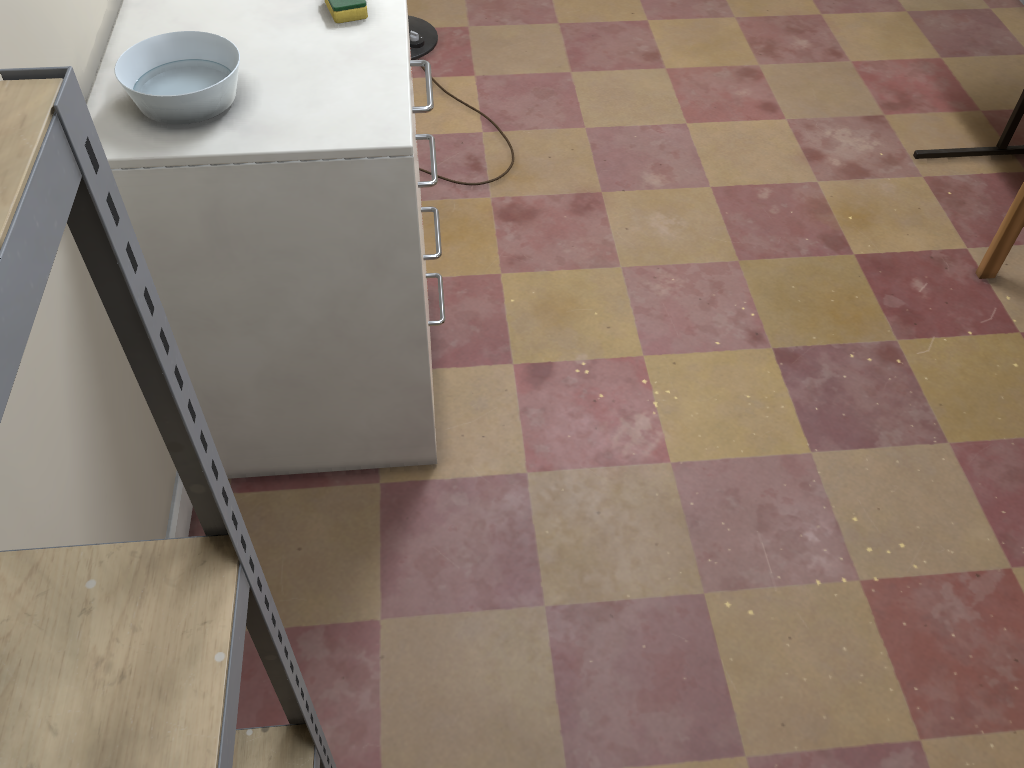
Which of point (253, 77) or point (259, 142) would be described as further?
point (253, 77)

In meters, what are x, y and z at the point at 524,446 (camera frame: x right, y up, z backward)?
(0.030, -0.148, -2.208)

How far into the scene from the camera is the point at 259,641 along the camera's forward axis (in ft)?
3.365

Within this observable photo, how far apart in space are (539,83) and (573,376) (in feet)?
4.434

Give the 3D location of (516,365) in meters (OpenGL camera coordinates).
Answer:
(0.012, 0.047, -2.376)

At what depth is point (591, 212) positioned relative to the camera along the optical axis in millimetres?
2779

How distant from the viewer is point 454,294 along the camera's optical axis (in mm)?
2541

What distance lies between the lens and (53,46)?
1.495 meters

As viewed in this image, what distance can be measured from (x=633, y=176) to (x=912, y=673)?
1661 mm

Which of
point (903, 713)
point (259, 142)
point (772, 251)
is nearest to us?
point (259, 142)

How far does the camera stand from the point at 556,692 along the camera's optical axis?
1.819 meters

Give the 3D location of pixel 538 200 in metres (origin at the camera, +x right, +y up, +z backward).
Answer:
(0.080, 0.555, -2.812)

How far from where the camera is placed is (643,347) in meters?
2.424

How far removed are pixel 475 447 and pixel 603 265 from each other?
731 millimetres

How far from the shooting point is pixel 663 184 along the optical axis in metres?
2.873

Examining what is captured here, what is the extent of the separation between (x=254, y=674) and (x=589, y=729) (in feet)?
2.178

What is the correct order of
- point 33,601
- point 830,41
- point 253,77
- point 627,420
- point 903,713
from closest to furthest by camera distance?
1. point 33,601
2. point 253,77
3. point 903,713
4. point 627,420
5. point 830,41

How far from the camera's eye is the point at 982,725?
179.0 cm

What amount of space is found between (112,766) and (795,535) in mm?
1637

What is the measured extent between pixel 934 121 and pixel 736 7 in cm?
93.2

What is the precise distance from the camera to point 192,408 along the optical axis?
697mm

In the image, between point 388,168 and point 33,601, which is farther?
point 388,168
